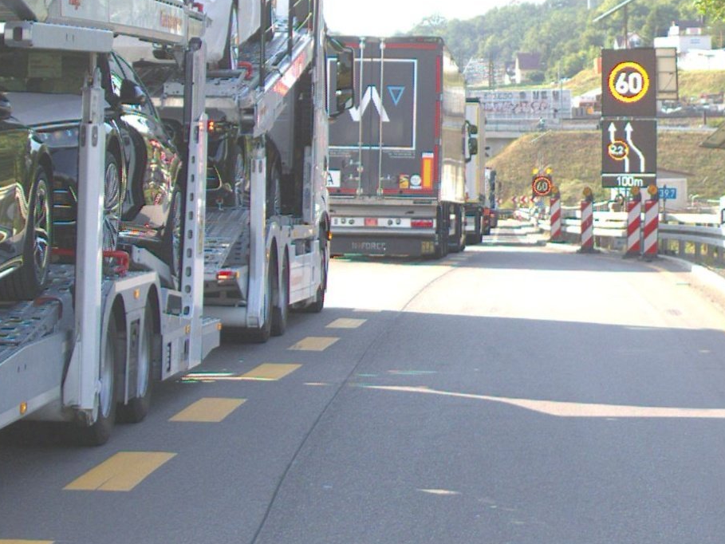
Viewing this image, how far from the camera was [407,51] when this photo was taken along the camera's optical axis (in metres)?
49.1

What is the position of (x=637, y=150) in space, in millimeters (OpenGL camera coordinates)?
(6755, 2959, -66987)

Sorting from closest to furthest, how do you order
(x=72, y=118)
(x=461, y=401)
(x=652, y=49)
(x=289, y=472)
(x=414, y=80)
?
(x=289, y=472), (x=72, y=118), (x=461, y=401), (x=414, y=80), (x=652, y=49)

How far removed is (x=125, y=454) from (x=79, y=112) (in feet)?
6.68

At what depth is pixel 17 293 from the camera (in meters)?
13.5

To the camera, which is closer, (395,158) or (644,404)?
(644,404)

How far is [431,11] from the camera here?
49.0 meters

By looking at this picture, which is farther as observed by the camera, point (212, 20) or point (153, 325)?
point (212, 20)

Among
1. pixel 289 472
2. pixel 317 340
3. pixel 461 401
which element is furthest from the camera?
pixel 317 340

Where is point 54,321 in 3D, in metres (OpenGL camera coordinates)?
(-1.49, -0.24, -13.25)

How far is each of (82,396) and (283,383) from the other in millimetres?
5783

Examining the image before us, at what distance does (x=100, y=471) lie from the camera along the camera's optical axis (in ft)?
43.8

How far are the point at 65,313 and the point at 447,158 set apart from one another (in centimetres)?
3551

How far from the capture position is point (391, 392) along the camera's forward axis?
60.7 ft

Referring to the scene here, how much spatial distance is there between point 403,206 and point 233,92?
2826cm

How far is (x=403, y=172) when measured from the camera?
4913cm

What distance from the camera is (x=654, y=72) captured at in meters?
66.9

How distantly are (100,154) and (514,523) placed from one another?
9.84 feet

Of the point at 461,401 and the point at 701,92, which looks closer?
the point at 461,401

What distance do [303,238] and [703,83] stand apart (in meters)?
45.6

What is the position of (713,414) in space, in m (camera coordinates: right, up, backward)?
(2.20, -0.89, -17.14)

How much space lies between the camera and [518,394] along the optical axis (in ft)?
60.5

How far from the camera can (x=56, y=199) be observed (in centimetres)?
1369
